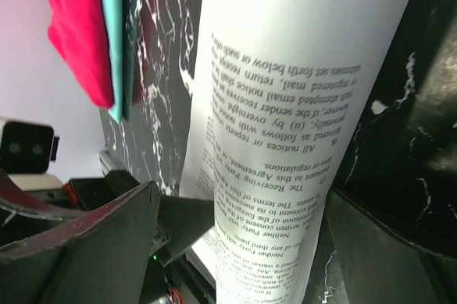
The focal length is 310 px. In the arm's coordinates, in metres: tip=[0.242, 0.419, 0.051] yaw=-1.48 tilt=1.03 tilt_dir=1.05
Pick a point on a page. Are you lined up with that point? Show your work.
Page: at (295, 38)
Spot straight below the gripper: (295, 177)
Error right in the image ≈ 0.040 m
Error up in the image ≈ 0.072 m
Image right, in the arm's axes = (cos(yaw), sin(yaw)) = (cos(-1.48), sin(-1.48)) = (0.091, -0.996)
Image up, in the arm's axes = (-sin(yaw), cos(yaw)) = (0.996, 0.091)
Move = error right * image right + error up * image up = 0.040 * (0.091, -0.996) + 0.072 * (0.996, 0.091) = (0.075, -0.033) m
Target = tip + move = (0.242, 0.419) + (0.075, -0.033) = (0.317, 0.386) m
Length of the move = sqrt(0.075^2 + (-0.033)^2) = 0.082 m
Lined up (within 0.02 m)? 0.082 >= 0.02, so no
